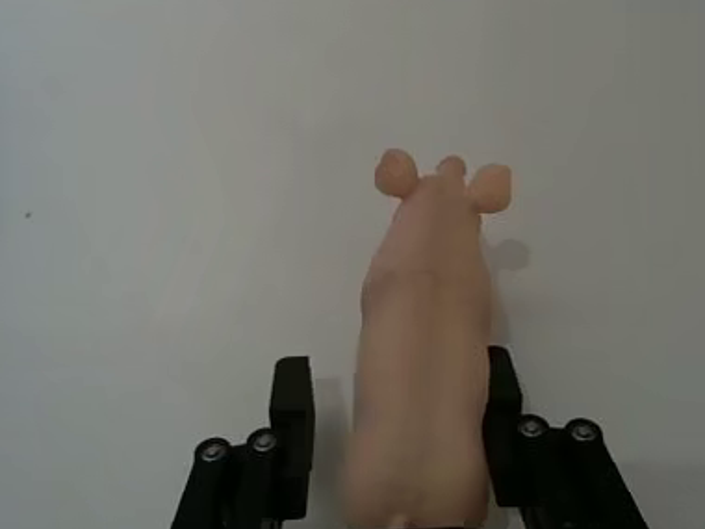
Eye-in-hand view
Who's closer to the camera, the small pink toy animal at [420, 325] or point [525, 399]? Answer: Looks like the small pink toy animal at [420, 325].
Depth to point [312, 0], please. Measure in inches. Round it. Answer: Approximately 10 in.
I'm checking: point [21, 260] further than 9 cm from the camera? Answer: yes
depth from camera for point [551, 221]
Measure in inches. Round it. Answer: It's 8 in away.
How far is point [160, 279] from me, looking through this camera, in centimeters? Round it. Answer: The camera is 21 cm from point [160, 279].
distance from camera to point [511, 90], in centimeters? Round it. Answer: I'd say 22 cm.
